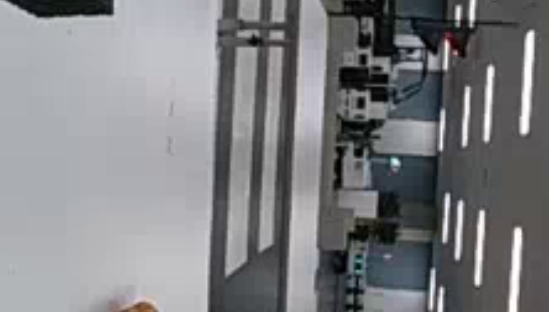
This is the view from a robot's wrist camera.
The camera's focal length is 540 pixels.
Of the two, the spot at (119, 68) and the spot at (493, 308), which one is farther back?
spot at (493, 308)

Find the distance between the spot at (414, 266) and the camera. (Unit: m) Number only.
12.09

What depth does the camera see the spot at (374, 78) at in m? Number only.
9.99

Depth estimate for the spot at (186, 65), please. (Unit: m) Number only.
0.60

